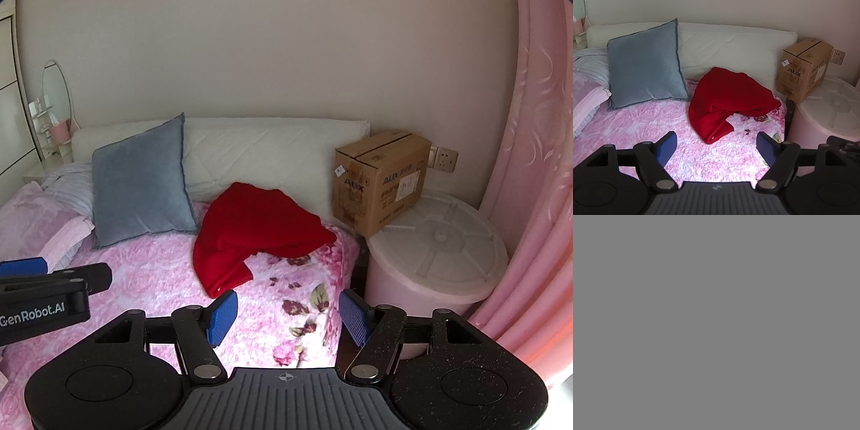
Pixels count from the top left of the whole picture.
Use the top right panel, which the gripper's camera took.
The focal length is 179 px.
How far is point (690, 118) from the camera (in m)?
0.734
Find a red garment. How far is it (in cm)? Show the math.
Location: (727, 97)
Endpoints: (688, 117), (758, 83)
Size in pixels = sqrt((758 - 688)^2 + (117 - 83)^2) = 78 px
Real size ≈ 33.5 cm
Distance from the camera = focal length * real size / size in pixels = 179 * 33.5 / 78 = 76.9 cm
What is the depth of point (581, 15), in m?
1.126
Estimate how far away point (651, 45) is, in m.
0.780
